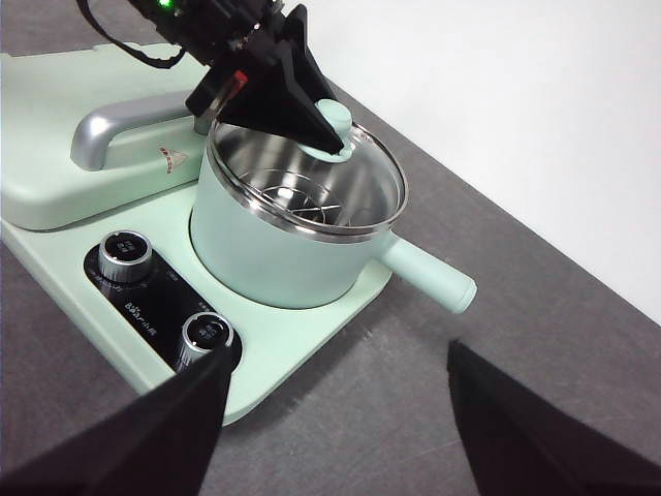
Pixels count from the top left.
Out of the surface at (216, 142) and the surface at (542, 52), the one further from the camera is the surface at (542, 52).
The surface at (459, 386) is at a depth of 11cm.
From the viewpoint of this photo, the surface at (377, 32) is 74cm away.
